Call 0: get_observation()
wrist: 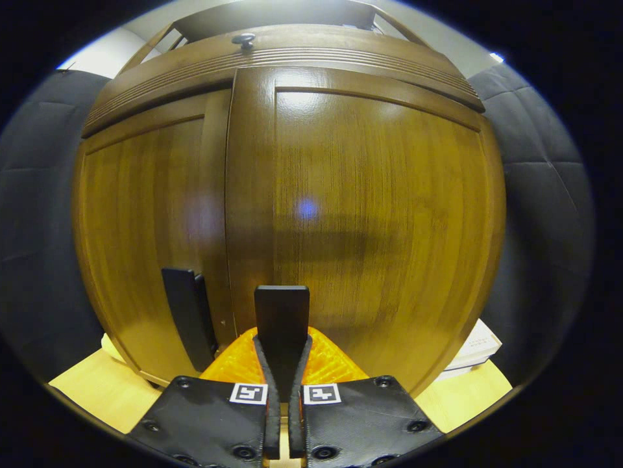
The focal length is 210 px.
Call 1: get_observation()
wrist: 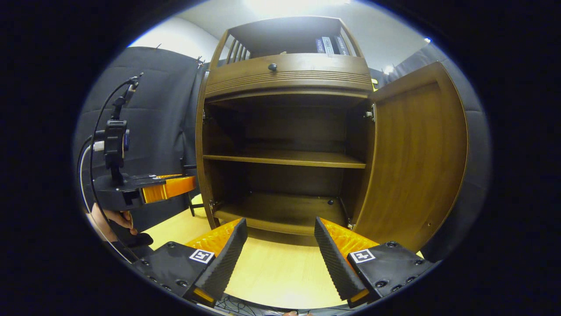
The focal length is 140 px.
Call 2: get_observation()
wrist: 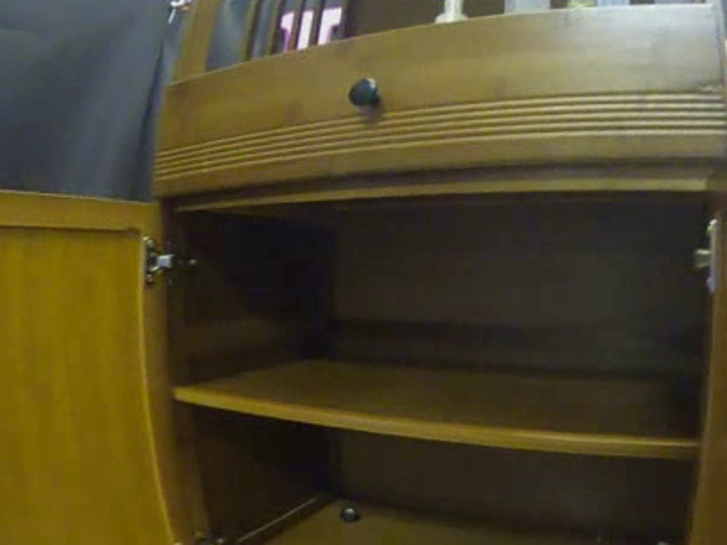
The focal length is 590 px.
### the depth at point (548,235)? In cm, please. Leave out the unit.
70.8

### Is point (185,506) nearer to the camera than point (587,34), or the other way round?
point (587,34)

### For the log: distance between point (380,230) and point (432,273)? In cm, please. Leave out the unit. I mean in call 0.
8.4

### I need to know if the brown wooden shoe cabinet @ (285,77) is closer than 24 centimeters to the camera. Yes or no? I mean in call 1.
No.

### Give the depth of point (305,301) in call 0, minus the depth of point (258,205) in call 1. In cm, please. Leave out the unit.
-49.1

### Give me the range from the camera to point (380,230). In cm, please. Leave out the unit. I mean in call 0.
16.9

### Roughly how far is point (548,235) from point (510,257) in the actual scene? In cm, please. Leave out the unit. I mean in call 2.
6.0

